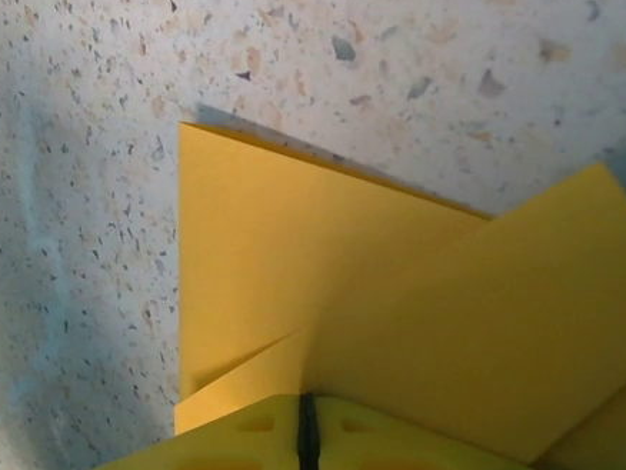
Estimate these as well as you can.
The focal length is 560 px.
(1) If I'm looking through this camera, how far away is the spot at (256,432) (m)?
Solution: Estimated at 0.077 m.
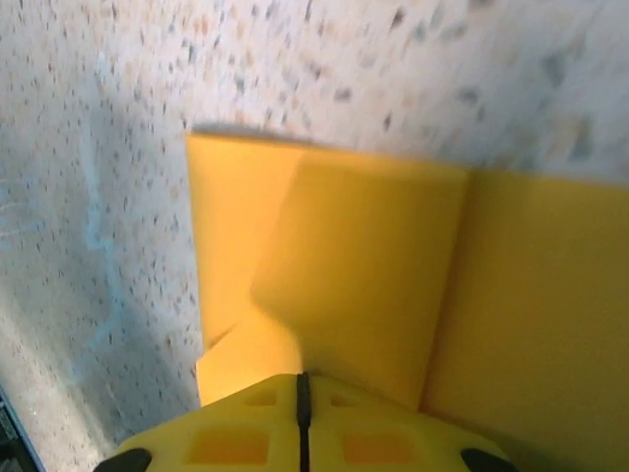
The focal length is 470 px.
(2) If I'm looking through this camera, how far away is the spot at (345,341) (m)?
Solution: Estimated at 0.084 m.
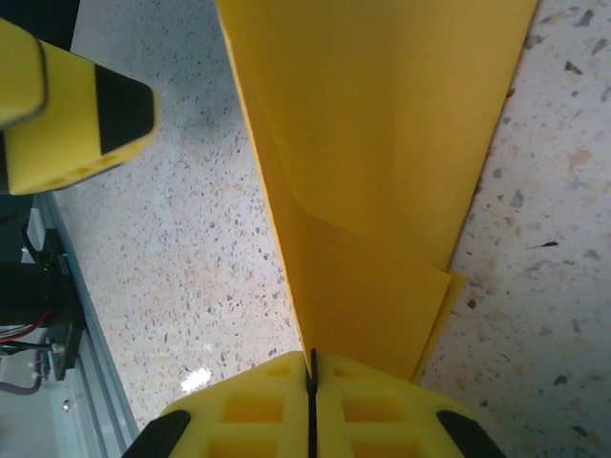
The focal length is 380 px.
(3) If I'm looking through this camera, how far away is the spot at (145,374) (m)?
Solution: Estimated at 0.218 m.
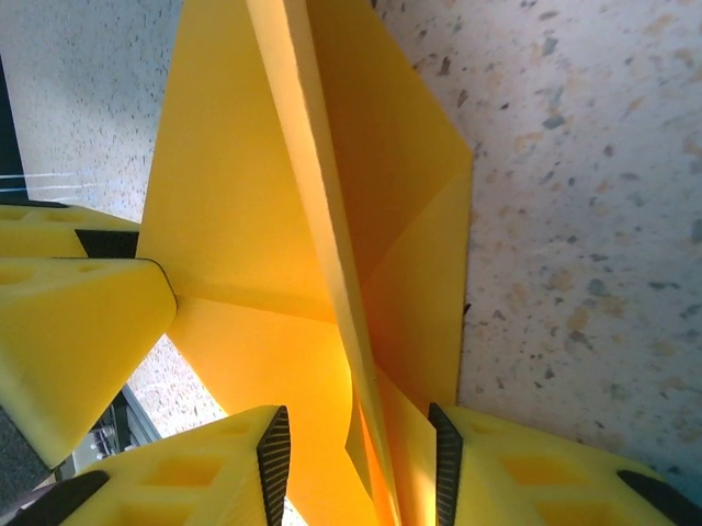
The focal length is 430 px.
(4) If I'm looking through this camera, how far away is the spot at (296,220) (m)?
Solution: Estimated at 0.105 m.
